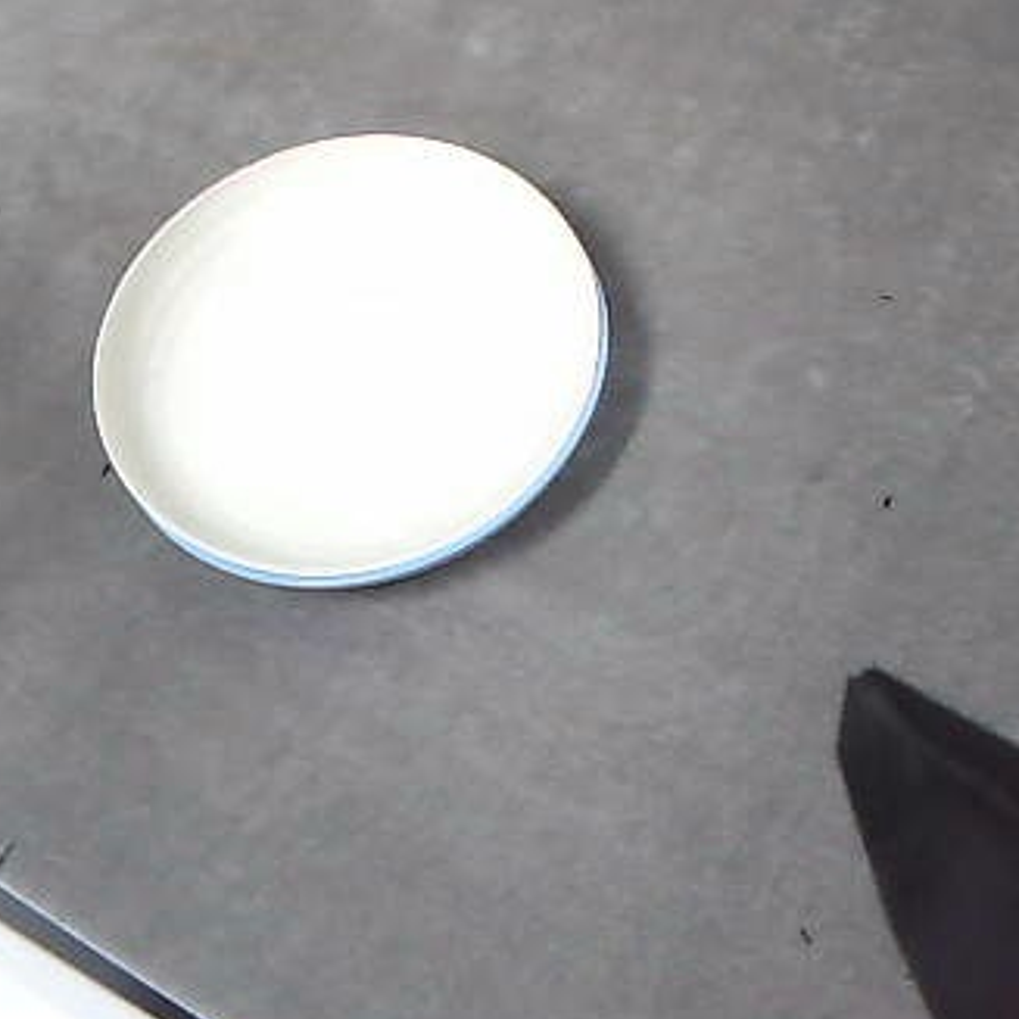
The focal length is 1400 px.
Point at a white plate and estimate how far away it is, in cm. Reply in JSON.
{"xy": [350, 356], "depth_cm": 55.8}
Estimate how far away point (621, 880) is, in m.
0.431
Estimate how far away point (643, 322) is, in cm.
54.1
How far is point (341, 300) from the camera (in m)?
0.575
